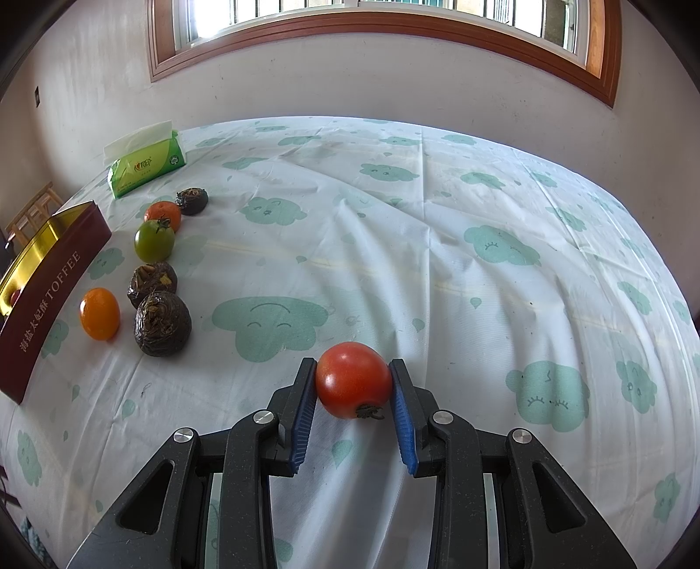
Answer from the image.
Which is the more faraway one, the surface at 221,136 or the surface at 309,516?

surface at 221,136

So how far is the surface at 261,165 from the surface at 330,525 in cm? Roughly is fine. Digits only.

34

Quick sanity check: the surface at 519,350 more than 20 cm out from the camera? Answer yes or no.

No

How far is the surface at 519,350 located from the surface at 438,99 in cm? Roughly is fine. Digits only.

69

